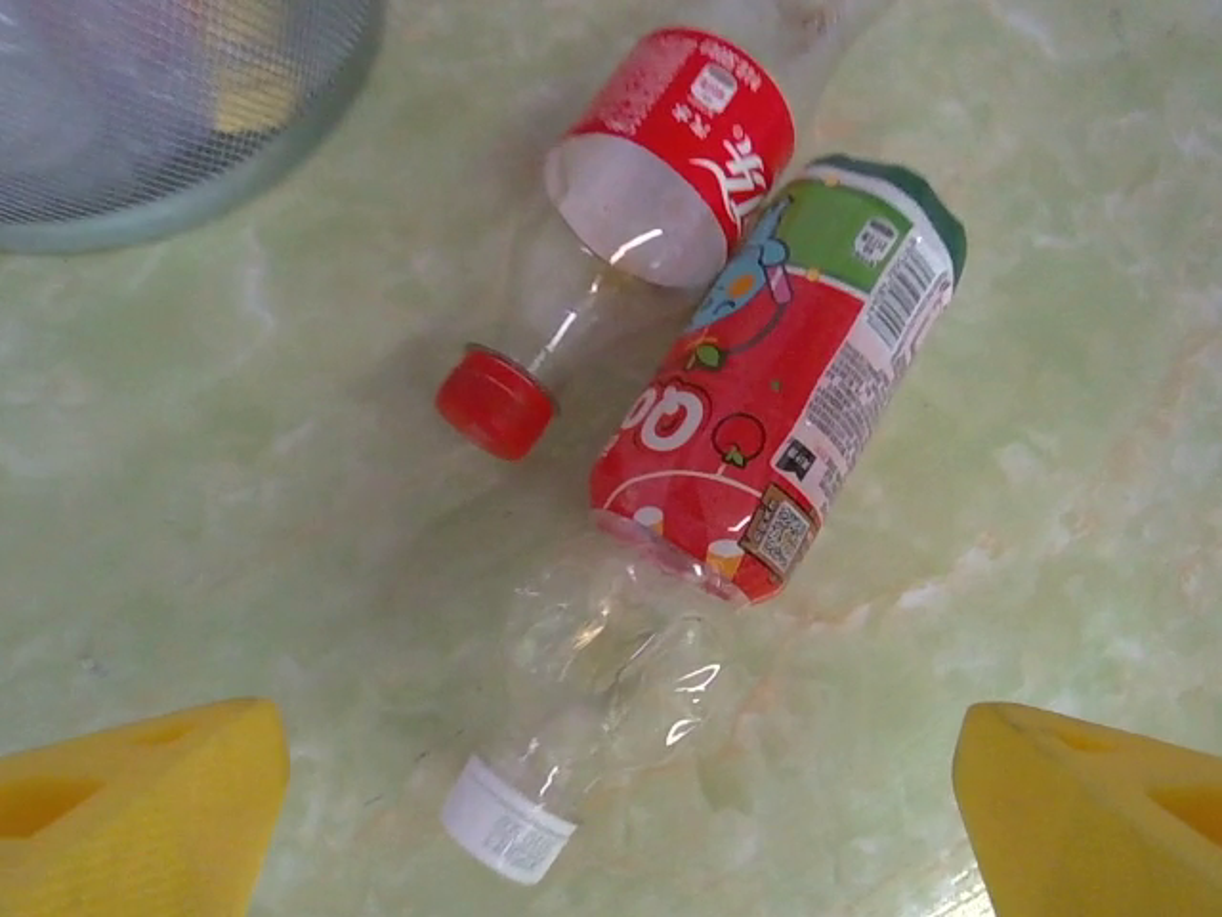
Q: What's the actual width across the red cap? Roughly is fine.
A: 3 centimeters
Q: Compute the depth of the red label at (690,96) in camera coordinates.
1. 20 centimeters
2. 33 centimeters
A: 1
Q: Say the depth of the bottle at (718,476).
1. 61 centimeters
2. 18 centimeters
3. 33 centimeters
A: 2
